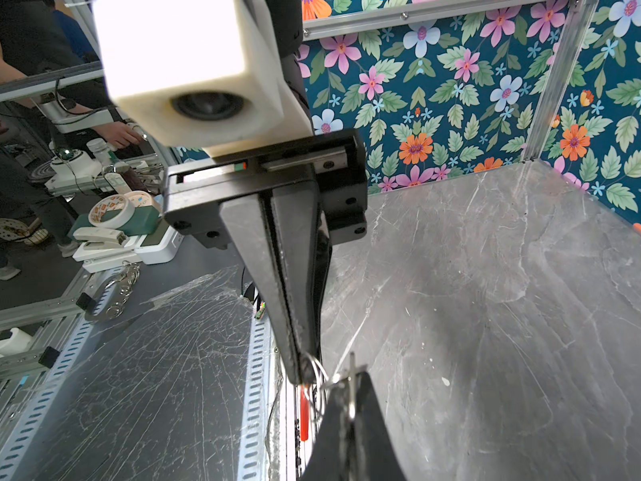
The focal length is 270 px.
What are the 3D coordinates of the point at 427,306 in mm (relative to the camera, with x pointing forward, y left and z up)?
(499, -206, -117)

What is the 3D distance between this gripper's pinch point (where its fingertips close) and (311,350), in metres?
0.03

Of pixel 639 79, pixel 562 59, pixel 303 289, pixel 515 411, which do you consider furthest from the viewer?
pixel 562 59

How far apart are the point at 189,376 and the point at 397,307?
38.6 centimetres

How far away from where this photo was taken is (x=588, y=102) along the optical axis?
23.00 inches

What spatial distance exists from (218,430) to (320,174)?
441mm

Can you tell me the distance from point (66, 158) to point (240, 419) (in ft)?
3.66

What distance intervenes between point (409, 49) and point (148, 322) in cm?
80.5

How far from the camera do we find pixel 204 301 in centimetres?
60.8

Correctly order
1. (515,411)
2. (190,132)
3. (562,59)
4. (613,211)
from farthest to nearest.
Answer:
(562,59), (613,211), (515,411), (190,132)

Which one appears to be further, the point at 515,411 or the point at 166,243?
the point at 166,243

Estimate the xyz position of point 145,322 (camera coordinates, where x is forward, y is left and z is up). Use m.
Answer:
(0.602, 0.352, -0.156)

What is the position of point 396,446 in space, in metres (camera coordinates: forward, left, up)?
(0.371, -0.107, -0.266)

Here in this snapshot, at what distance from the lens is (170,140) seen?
82 millimetres

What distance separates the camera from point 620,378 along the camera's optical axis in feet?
1.16

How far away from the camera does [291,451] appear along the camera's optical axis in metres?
0.40

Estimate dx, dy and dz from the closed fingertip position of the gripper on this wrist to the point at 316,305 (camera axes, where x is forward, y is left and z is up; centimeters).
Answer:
(4.9, 1.1, 1.5)

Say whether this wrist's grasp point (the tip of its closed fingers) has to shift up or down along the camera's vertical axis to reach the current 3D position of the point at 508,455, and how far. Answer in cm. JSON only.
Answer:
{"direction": "down", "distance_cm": 21.6}

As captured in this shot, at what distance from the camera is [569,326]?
1.366 ft

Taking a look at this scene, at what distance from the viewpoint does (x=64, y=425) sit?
494mm

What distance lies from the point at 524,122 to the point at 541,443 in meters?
0.77

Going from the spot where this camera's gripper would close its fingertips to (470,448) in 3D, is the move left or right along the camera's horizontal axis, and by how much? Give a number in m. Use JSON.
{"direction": "right", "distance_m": 0.191}

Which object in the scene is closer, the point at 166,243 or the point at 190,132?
the point at 190,132

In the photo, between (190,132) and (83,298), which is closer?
(190,132)

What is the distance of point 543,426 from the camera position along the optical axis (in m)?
0.34

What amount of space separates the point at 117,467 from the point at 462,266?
0.65m

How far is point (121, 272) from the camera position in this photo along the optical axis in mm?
719
